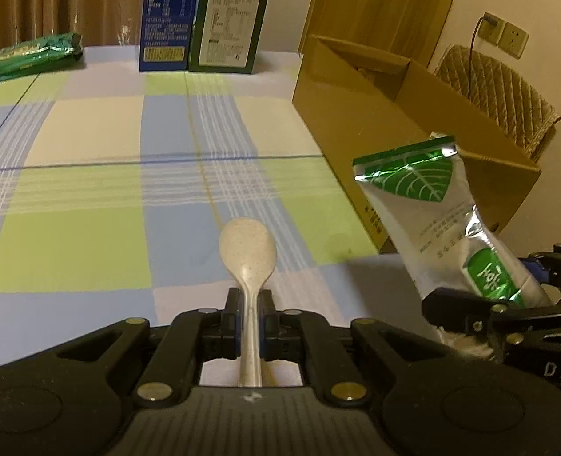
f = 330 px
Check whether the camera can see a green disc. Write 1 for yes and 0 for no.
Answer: 0
Tell me the distance from the viewpoint to point 127,217.
Answer: Approx. 28.2 centimetres.
How far does the camera sit from point 485,42?
Answer: Approx. 73.0 centimetres.
Estimate the distance between the camera and the spoon. Not visible? Then just say "n/a".
Answer: Approx. 17.3 centimetres.
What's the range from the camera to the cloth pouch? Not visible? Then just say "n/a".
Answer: n/a
